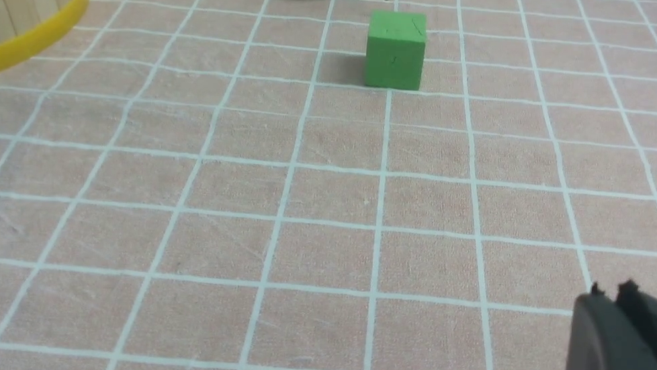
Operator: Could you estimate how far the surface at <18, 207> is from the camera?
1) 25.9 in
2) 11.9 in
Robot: 2)
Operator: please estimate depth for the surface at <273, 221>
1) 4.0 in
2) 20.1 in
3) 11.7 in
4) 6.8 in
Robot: 3)
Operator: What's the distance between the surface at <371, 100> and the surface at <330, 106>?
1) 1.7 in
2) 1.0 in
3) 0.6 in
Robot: 2)
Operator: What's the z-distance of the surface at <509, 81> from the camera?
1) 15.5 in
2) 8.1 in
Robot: 1)
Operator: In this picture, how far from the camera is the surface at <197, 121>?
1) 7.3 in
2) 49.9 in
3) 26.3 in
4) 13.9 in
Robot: 4)
